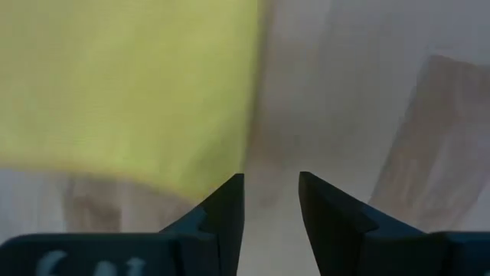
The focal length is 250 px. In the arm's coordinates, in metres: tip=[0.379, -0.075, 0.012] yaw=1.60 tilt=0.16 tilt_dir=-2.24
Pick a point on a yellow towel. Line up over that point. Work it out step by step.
Yellow towel: pixel (126, 71)
Spot straight below the gripper: (271, 169)
Error right in the picture ≈ -0.073 m
Error up in the picture ≈ 0.048 m
Picture right, in the arm's axes = (cos(yaw), sin(yaw)) = (cos(1.60), sin(1.60)) = (-0.029, 1.000)
Picture up, in the arm's axes = (-sin(yaw), cos(yaw)) = (-1.000, -0.029)
Move = error right × picture right + error up × picture up = -0.073 × (-0.029, 1.000) + 0.048 × (-1.000, -0.029) = (-0.046, -0.074) m
Target = tip + move = (0.379, -0.075) + (-0.046, -0.074) = (0.333, -0.149) m
Length of the move = √((-0.046)² + (-0.074)²) = 0.087 m
Lined up before the move (within 0.02 m)? 0.087 ≥ 0.02, so no
